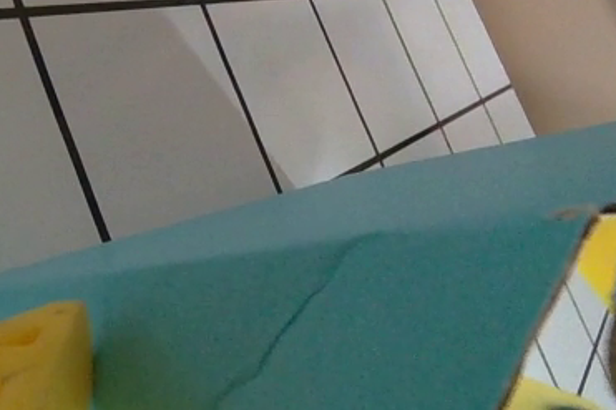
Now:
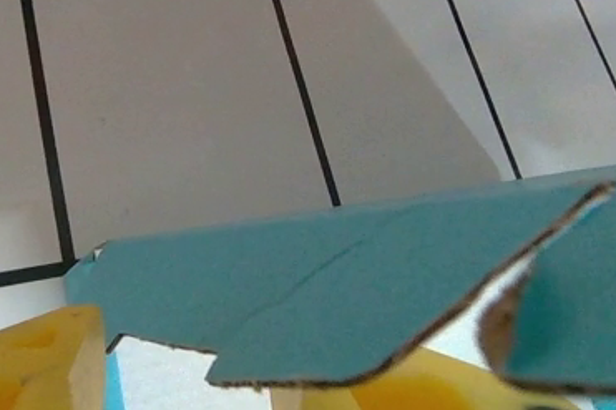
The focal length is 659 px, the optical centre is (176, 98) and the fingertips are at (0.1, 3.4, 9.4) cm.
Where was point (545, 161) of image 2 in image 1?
[307, 169]
